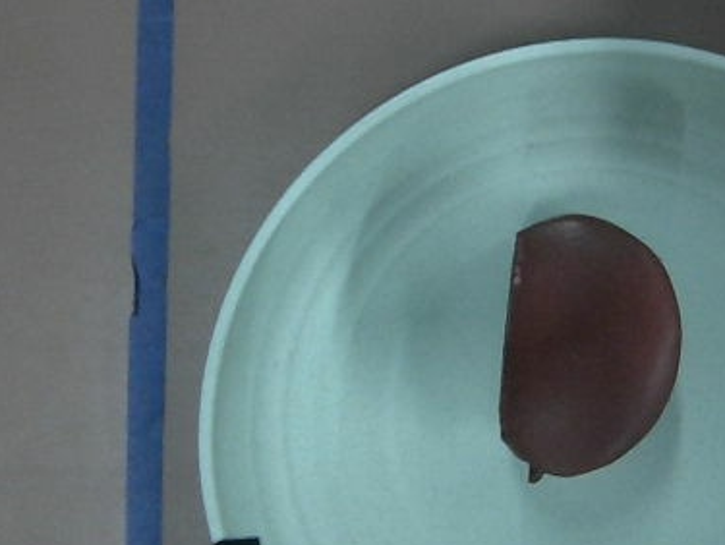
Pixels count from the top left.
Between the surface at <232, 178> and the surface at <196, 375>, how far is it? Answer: around 2.2in
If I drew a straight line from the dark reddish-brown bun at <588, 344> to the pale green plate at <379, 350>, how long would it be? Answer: around 2.5in
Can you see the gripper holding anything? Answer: No, nothing can be seen held in the gripper.
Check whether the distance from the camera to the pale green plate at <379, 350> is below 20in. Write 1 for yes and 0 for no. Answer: 1
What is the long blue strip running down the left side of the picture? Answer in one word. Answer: Tape
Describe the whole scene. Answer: A pale green, round plate sits on a grey-brown surface and runs off the right and bottom edges of the view. On it is a dark reddish-brown object with one straight side and one rounded side. A strip of blue tape runs down the surface on the left.
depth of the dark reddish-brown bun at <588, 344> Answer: around 8.0in
